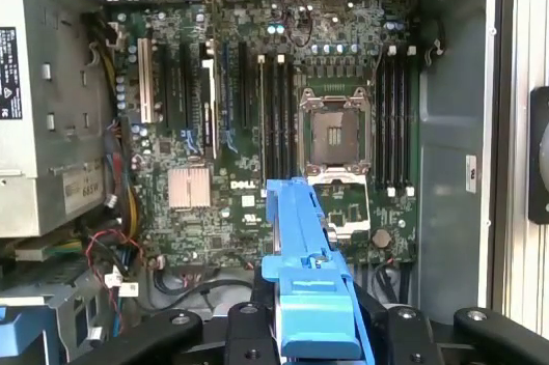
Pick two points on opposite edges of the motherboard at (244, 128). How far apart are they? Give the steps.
Real size ≈ 31.2 cm
Edges: (128, 135), (416, 118)
Size in the image = sqrt((416 - 128)^2 + (135 - 118)^2) = 289 px
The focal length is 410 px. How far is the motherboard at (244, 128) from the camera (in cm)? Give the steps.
Depth = focal length * real size / size in the image = 410 * 31.2 / 289 = 44.3 cm
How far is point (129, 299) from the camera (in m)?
0.419
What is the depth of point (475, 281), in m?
0.334
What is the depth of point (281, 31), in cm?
42.5
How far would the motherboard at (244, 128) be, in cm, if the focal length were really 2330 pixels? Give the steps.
Depth = focal length * real size / size in the image = 2330 * 31.2 / 289 = 251.5 cm
